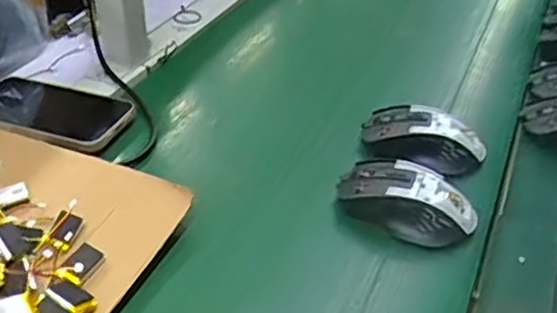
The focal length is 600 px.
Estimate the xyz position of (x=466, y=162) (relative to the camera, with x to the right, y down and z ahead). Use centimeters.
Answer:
(17.8, 0.6, 56.5)

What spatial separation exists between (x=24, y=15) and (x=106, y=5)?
0.10 metres

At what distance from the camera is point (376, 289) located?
0.45 metres

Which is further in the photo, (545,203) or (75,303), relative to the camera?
(545,203)

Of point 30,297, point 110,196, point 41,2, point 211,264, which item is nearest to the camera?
point 30,297

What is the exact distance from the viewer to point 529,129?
591 millimetres

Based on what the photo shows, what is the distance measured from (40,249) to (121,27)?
0.30m

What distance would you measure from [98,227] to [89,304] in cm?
7.4

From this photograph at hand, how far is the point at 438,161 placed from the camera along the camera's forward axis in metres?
0.56

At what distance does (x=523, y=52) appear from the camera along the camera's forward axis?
78.0 centimetres

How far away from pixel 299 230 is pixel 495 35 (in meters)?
0.41

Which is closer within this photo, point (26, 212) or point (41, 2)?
point (26, 212)

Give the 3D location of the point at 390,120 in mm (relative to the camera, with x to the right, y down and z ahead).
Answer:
(110, -35, 586)

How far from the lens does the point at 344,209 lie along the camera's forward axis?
0.51 meters

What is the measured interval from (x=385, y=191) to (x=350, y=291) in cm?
16.0

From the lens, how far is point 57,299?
1.313 feet

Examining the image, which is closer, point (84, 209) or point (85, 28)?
point (84, 209)

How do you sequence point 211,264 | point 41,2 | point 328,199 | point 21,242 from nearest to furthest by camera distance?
point 21,242 < point 328,199 < point 211,264 < point 41,2

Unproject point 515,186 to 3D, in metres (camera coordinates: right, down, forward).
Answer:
(0.214, 0.027, 0.537)

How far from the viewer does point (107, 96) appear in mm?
624

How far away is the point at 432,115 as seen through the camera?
0.58 metres

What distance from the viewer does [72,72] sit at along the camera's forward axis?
68.5 centimetres

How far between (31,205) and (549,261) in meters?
0.42
